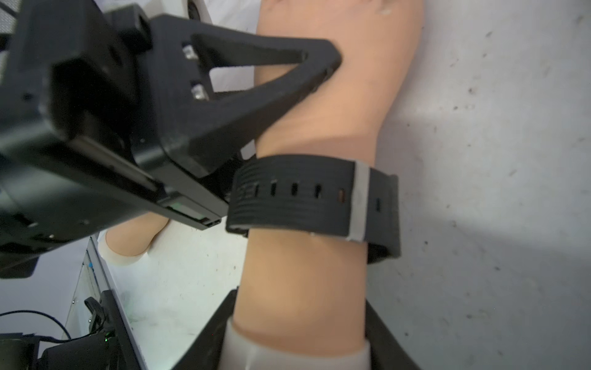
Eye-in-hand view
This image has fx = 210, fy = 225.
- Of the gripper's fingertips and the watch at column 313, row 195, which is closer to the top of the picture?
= the watch at column 313, row 195
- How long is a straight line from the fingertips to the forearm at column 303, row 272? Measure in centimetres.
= 4.0
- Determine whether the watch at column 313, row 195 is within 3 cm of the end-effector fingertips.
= no
